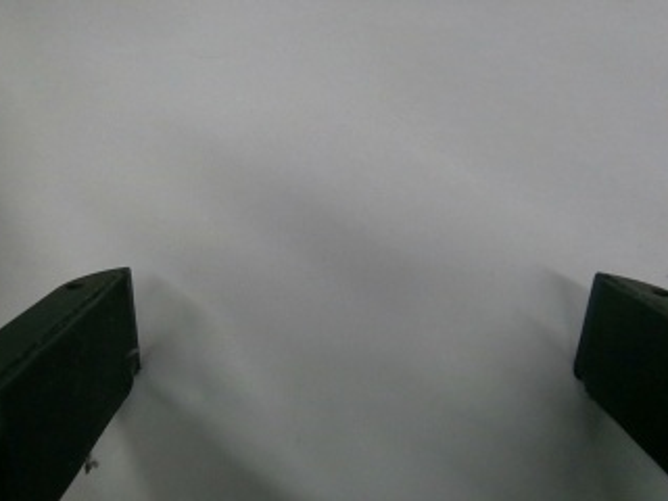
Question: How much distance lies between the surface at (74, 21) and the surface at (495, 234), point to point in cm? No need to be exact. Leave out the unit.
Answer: 14

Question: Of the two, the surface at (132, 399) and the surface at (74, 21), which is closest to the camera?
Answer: surface at (132, 399)

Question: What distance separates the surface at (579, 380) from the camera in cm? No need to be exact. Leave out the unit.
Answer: 10

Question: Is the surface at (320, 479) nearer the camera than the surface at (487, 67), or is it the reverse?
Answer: surface at (320, 479)

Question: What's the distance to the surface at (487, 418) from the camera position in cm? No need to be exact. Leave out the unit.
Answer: 9

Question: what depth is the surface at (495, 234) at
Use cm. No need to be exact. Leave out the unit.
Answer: 11

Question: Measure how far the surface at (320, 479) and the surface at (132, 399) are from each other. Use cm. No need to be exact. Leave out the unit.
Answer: 4

